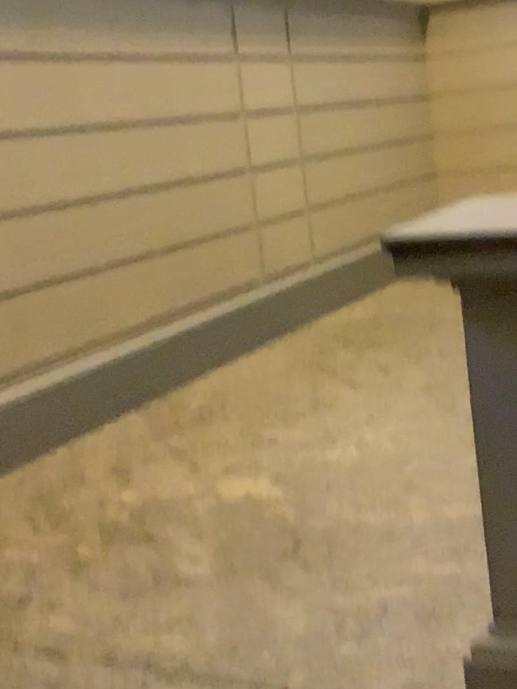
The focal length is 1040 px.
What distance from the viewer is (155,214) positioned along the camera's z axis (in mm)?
4846

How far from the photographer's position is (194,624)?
259cm

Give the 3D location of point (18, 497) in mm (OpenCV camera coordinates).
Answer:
(-808, 511, 3670)

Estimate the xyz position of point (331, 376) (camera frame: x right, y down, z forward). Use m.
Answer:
(0.33, 0.14, 4.77)

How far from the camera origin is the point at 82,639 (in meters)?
2.60

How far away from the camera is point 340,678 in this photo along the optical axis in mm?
2258

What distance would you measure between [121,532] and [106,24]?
237 centimetres

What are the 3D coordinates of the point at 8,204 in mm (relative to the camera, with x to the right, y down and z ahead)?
(-954, -536, 4013)

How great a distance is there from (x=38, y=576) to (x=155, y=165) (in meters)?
2.35

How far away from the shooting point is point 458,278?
1599 millimetres

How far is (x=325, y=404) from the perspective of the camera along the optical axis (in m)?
4.29

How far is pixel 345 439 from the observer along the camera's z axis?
381 centimetres

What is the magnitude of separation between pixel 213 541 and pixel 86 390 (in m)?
1.50

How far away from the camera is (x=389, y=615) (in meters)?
2.48

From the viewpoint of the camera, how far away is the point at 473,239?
1559 millimetres
